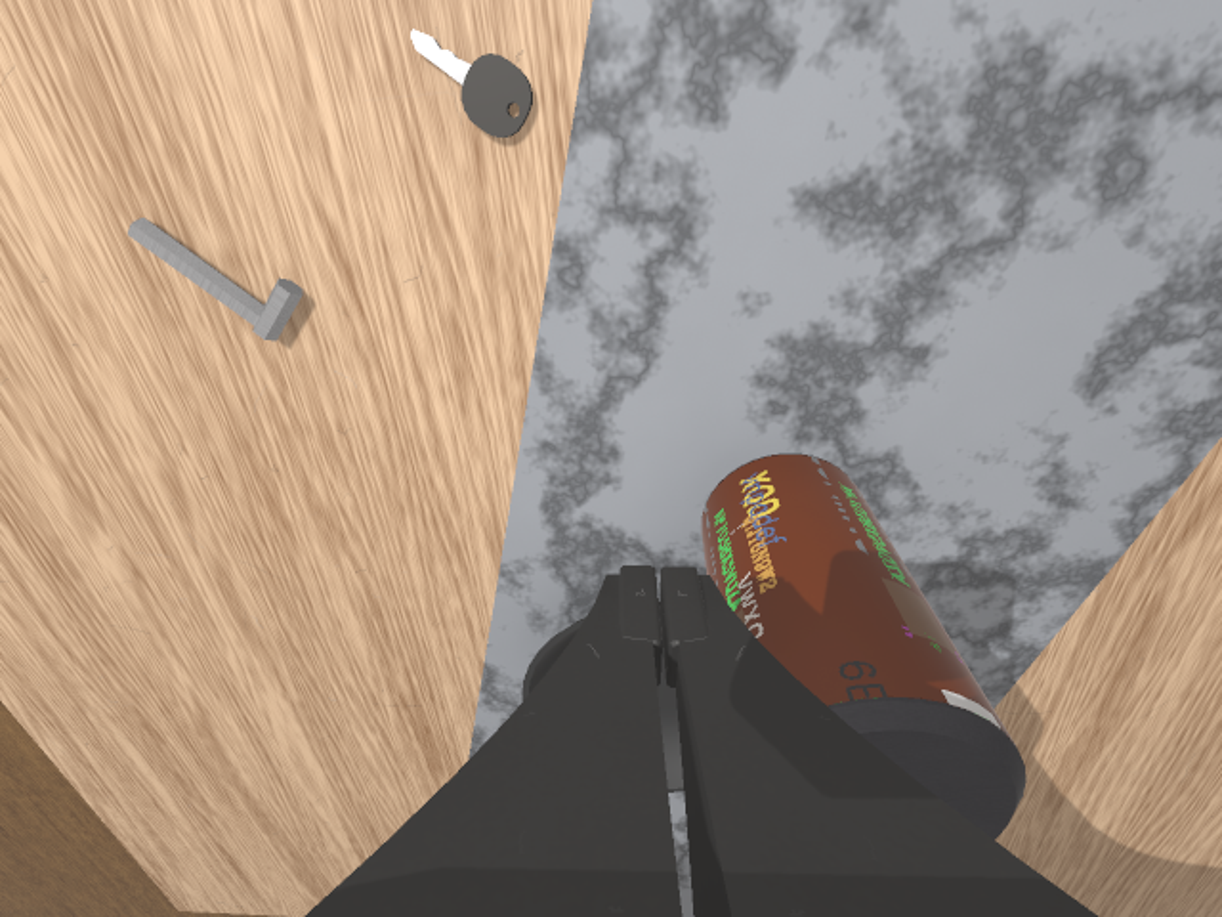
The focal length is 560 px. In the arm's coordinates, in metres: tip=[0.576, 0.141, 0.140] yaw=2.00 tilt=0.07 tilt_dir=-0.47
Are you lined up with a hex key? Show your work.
Hex key: at (220, 285)
Spot straight below the gripper: (656, 353)
Offset right in the picture: about -0.157 m
Offset up in the picture: about 0.024 m
Picture right, in the arm's axes = (cos(yaw), sin(yaw)) = (cos(2.00), sin(2.00)) = (-0.416, 0.909)
Picture up, in the arm's axes = (-sin(yaw), cos(yaw)) = (-0.909, -0.416)
Move = offset right * picture right + offset up * picture up = -0.157 * (-0.416, 0.909) + 0.024 * (-0.909, -0.416) = (0.043, -0.153) m
Goal = tip + move = (0.576, 0.141) + (0.043, -0.153) = (0.619, -0.012) m
Length of the move = sqrt(0.043^2 + (-0.153)^2) = 0.159 m
Lined up (within 0.02 m)? 0.159 >= 0.02, so no
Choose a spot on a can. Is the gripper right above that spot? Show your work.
Can: at (858, 629)
Spot straight below the gripper: (656, 353)
Offset right in the picture: about 0.051 m
Offset up in the picture: about -0.038 m
Picture right, in the arm's axes = (cos(yaw), sin(yaw)) = (cos(2.00), sin(2.00)) = (-0.416, 0.909)
Picture up, in the arm's axes = (-sin(yaw), cos(yaw)) = (-0.909, -0.416)
Move = offset right * picture right + offset up * picture up = 0.051 * (-0.416, 0.909) + (-0.038) * (-0.909, -0.416) = (0.013, 0.062) m
Goal = tip + move = (0.576, 0.141) + (0.013, 0.062) = (0.589, 0.203) m
Length of the move = sqrt(0.013^2 + 0.062^2) = 0.063 m
Lined up (within 0.02 m)? 0.063 >= 0.02, so no
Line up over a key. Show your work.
Key: at (484, 86)
Spot straight below the gripper: (656, 353)
Offset right in the picture: about -0.056 m
Offset up in the picture: about 0.083 m
Picture right, in the arm's axes = (cos(yaw), sin(yaw)) = (cos(2.00), sin(2.00)) = (-0.416, 0.909)
Picture up, in the arm's axes = (-sin(yaw), cos(yaw)) = (-0.909, -0.416)
Move = offset right * picture right + offset up * picture up = -0.056 * (-0.416, 0.909) + 0.083 * (-0.909, -0.416) = (-0.052, -0.085) m
Goal = tip + move = (0.576, 0.141) + (-0.052, -0.085) = (0.524, 0.056) m
Length of the move = sqrt((-0.052)^2 + (-0.085)^2) = 0.100 m
Lined up already (within 0.02 m)? 0.100 >= 0.02, so no
